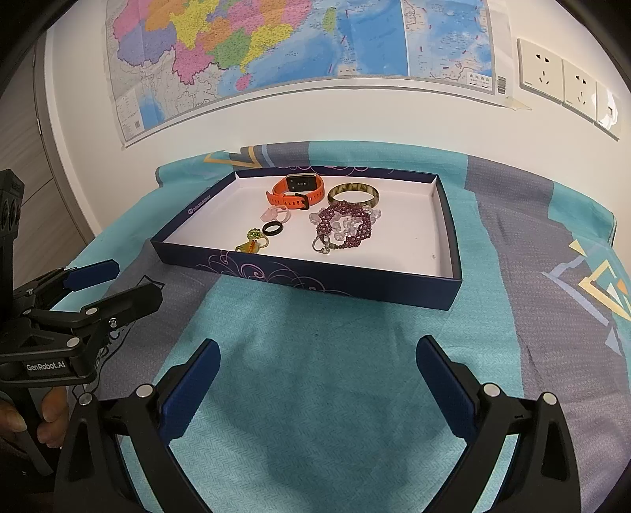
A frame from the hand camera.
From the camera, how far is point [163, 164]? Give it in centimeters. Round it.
Around 51 centimeters.
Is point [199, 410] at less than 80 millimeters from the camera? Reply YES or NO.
NO.
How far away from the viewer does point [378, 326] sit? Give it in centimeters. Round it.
Around 16 centimeters.
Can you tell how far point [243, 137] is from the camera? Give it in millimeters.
Around 400 millimeters.
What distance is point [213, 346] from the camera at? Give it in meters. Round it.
Around 0.10 meters.
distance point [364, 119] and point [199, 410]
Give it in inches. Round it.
Around 16 inches.
